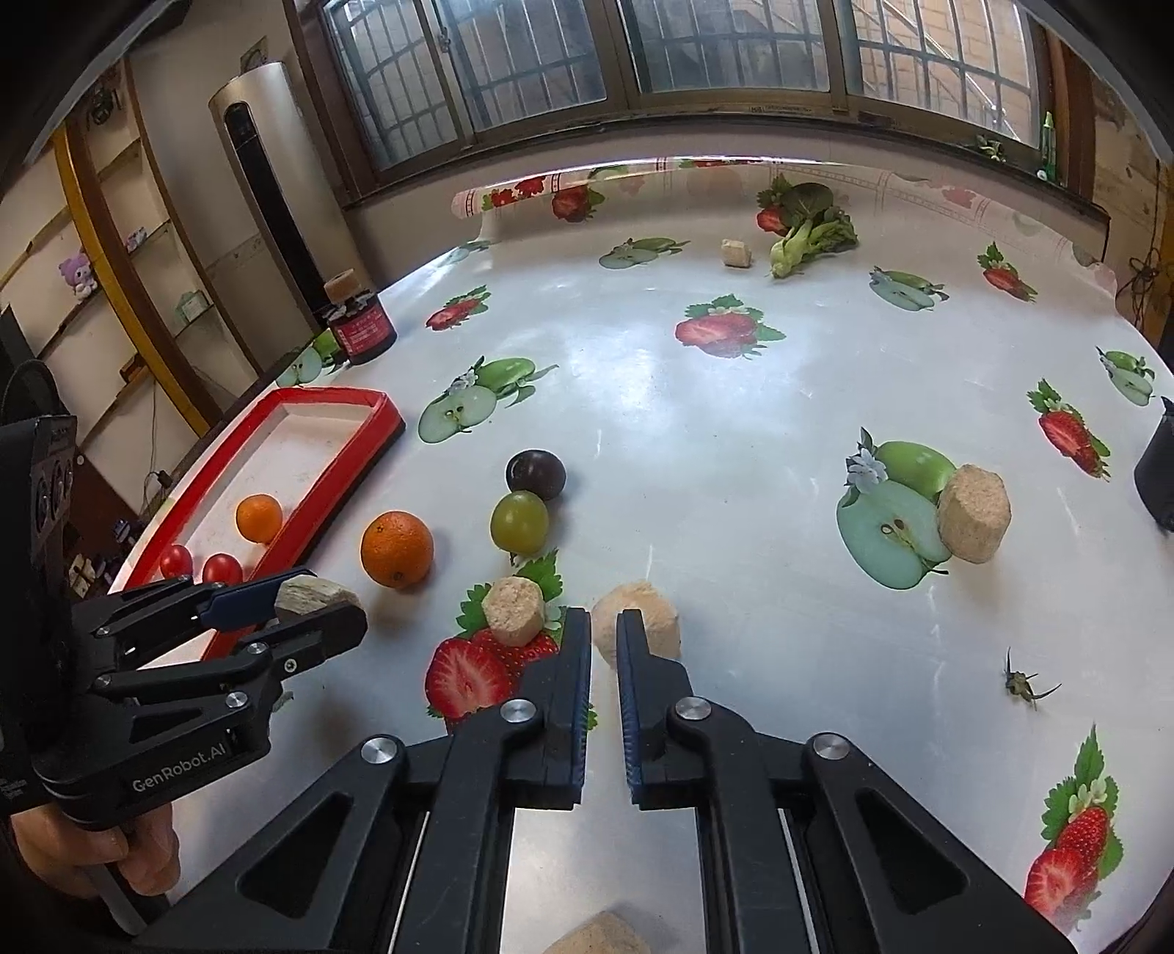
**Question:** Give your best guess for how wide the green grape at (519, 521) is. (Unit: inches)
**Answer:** 1.0 inches

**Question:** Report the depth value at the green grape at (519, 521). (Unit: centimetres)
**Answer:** 18.6 centimetres

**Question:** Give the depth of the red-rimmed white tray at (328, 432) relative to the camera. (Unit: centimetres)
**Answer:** 31.0 centimetres

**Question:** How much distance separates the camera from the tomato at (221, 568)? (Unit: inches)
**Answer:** 8.2 inches

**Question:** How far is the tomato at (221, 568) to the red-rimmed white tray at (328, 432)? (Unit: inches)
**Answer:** 5.6 inches

